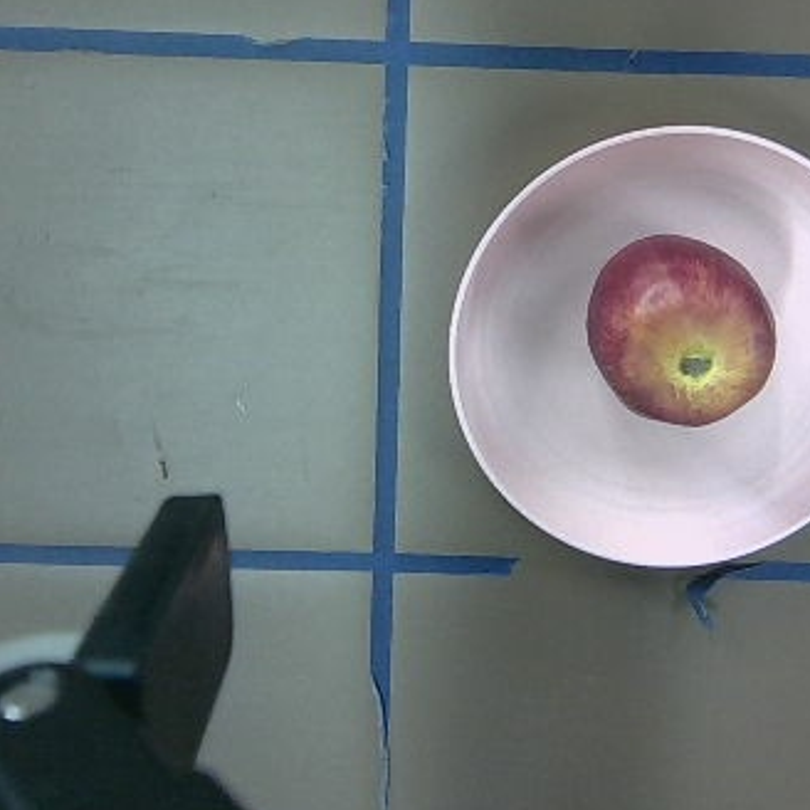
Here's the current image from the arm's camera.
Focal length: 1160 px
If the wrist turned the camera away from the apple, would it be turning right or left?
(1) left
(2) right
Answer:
1
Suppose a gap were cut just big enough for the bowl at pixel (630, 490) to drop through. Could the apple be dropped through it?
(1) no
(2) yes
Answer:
2
